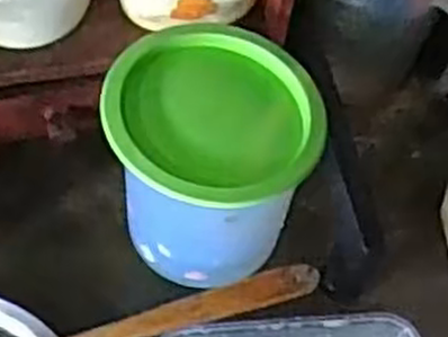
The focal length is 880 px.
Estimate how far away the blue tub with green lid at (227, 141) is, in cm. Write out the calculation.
Opposite edges: (212, 24), (212, 287)
True span ≈ 16.8 cm
Span in the image = 287 − 24 = 263 px
Depth = focal length × true span / span in the image = 880 × 16.8 / 263 = 56.2 cm
